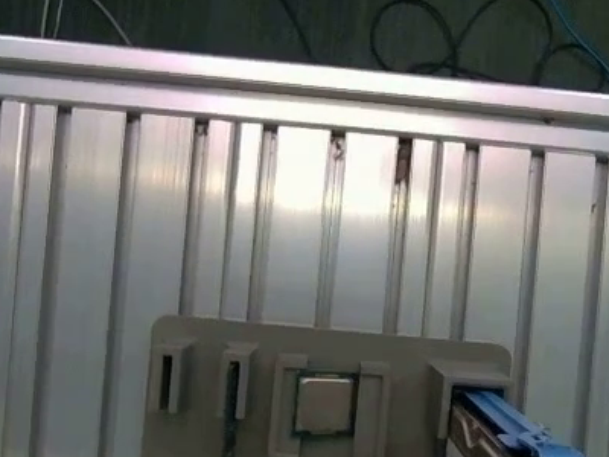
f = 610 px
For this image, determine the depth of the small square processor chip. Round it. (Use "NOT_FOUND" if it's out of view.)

33 centimeters

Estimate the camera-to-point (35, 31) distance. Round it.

126 centimeters

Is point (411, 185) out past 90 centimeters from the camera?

no

